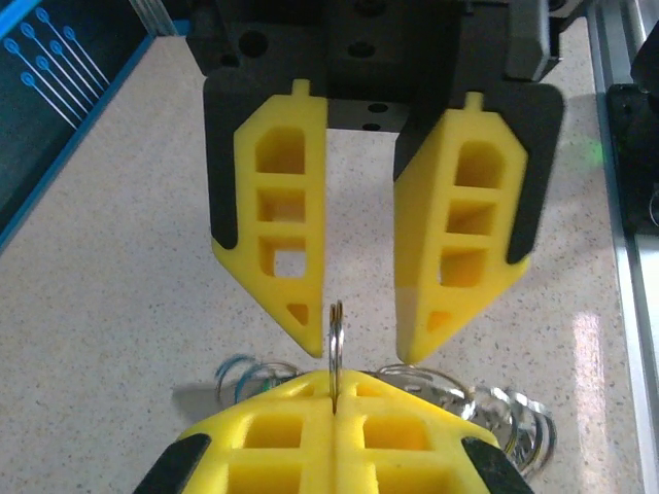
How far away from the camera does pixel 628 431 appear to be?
293 millimetres

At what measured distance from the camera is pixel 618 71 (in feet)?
1.56

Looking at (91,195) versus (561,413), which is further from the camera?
(91,195)

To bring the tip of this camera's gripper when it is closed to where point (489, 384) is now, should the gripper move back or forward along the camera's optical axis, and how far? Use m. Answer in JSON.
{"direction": "forward", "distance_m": 0.235}

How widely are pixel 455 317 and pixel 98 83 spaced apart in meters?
0.78

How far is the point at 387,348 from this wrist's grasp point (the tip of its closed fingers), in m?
0.28

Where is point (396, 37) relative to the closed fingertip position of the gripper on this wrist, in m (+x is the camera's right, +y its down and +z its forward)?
(0.015, -0.084, 0.001)

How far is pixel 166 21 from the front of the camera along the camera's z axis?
75.9 cm

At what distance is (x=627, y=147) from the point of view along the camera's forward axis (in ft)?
1.32

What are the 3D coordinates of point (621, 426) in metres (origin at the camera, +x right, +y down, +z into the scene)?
(0.218, 0.134, 0.296)

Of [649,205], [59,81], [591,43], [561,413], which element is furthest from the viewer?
[59,81]

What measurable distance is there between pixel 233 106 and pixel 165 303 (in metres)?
0.39

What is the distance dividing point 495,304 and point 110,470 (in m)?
0.37

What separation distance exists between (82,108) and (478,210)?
747 mm

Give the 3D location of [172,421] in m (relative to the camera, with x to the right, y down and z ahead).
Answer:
(-0.143, 0.160, 0.363)

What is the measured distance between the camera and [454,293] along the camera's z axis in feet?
0.31

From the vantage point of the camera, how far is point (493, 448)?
6.0 cm

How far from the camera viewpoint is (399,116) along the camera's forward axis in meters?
0.13

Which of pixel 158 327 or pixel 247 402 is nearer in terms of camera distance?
pixel 247 402

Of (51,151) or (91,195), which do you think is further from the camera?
(51,151)

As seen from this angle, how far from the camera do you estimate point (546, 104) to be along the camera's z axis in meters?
0.09

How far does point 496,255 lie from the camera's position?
0.304 feet

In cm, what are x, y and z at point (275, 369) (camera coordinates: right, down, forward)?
(-4.9, 11.3, 36.7)

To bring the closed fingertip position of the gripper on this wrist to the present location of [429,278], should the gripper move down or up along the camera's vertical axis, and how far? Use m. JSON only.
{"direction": "up", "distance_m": 0.027}

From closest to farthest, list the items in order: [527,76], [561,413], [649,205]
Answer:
[527,76], [561,413], [649,205]

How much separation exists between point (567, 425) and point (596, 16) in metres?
0.53

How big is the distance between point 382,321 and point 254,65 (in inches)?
12.45
